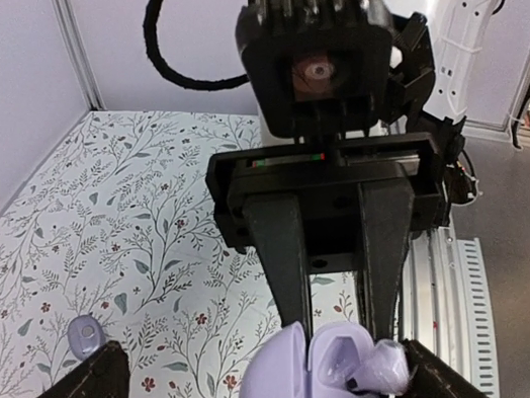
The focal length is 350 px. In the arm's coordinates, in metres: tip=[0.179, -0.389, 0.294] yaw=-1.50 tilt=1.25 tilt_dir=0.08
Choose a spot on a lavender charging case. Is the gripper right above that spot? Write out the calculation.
Lavender charging case: pixel (291, 389)
Spot straight below the gripper: (262, 362)
Offset right in the image ≈ 0.008 m
Offset up in the image ≈ -0.012 m
Image right, in the arm's axes = (cos(yaw), sin(yaw)) = (cos(-1.50), sin(-1.50)) = (0.071, -0.997)
Image up, in the arm's axes = (-sin(yaw), cos(yaw)) = (0.997, 0.071)
Move = offset right · image right + offset up · image up = 0.008 · (0.071, -0.997) + (-0.012) · (0.997, 0.071) = (-0.011, -0.009) m
New position = tip + move = (0.179, -0.389) + (-0.011, -0.009) = (0.168, -0.398) m
Length of the move = √((-0.011)² + (-0.009)²) = 0.014 m
Lined up (within 0.02 m)? 0.014 < 0.02, so yes
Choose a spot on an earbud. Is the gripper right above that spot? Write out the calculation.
Earbud: pixel (381, 374)
Spot straight below the gripper: (262, 362)
Offset right in the image ≈ 0.033 m
Offset up in the image ≈ -0.008 m
Image right, in the arm's axes = (cos(yaw), sin(yaw)) = (cos(-1.50), sin(-1.50)) = (0.071, -0.997)
Image up, in the arm's axes = (-sin(yaw), cos(yaw)) = (0.997, 0.071)
Move = offset right · image right + offset up · image up = 0.033 · (0.071, -0.997) + (-0.008) · (0.997, 0.071) = (-0.006, -0.033) m
New position = tip + move = (0.179, -0.389) + (-0.006, -0.033) = (0.173, -0.422) m
Length of the move = √((-0.006)² + (-0.033)²) = 0.034 m
Lined up (within 0.02 m)? 0.034 ≥ 0.02, so no
